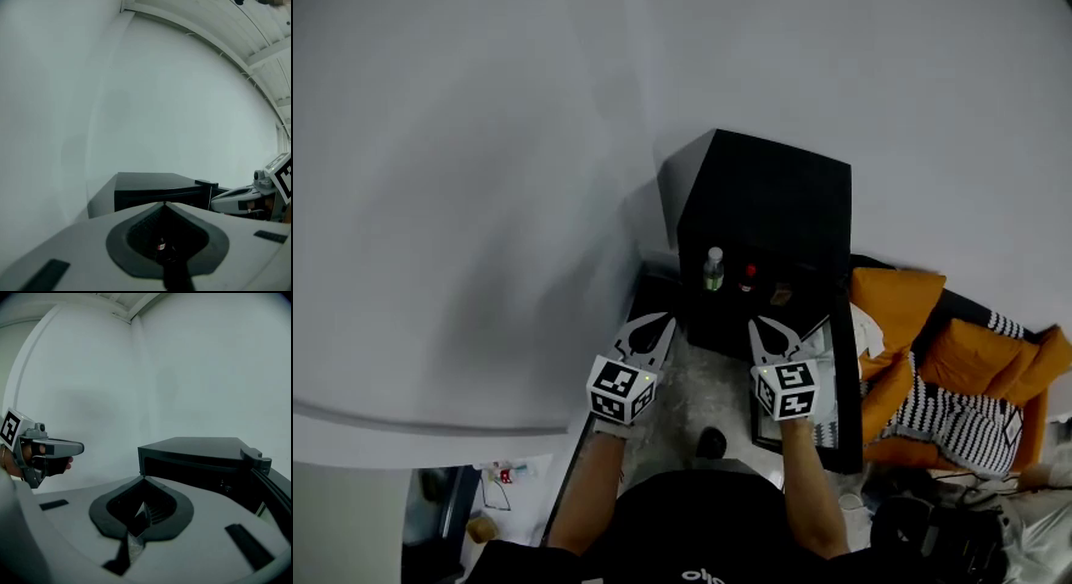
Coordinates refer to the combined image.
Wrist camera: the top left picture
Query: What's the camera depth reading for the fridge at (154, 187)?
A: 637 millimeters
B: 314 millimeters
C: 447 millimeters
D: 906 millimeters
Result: B
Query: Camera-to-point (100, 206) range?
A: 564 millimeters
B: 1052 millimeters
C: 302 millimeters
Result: A
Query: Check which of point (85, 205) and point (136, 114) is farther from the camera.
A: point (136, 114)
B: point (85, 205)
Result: A
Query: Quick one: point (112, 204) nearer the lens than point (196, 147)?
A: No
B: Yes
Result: B
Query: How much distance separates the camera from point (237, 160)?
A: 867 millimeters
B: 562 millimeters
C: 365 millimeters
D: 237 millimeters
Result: A
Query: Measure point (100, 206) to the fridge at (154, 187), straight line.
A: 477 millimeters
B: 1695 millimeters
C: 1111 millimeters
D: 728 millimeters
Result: A
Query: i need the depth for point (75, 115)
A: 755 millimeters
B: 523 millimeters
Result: B
